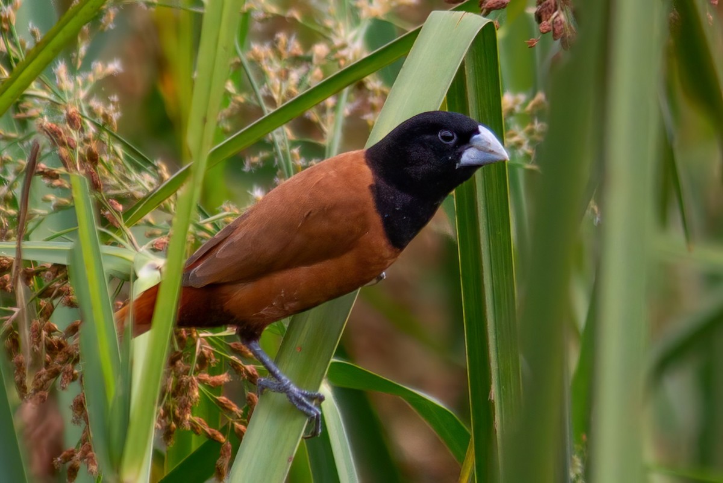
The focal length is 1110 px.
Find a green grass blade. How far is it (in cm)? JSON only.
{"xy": [278, 119], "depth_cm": 34.4}
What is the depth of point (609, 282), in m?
0.200
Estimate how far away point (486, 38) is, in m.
0.336
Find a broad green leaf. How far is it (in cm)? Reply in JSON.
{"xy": [94, 327], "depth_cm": 26.1}
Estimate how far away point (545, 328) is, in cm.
19.8
